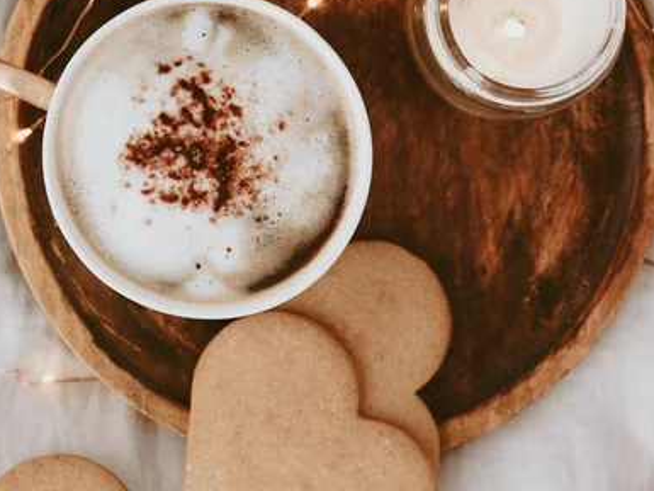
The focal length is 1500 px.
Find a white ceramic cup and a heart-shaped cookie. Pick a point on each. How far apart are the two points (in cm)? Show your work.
White ceramic cup: at (62, 204), depth ~ 43.5 cm
Heart-shaped cookie: at (386, 330), depth ~ 47.0 cm
Offset in the image plane ~ 10.6 cm
Depth offset = 47.0 - 43.5 = 3.5 cm
Total distance = sqrt(offset in the image plane**2 + depth offset**2) = sqrt(10.6**2 + 3.5**2) = 11.2 cm
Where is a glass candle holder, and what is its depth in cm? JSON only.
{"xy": [517, 16], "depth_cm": 46.9}
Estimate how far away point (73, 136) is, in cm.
43.9
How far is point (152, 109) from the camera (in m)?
0.441
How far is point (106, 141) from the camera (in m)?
0.440
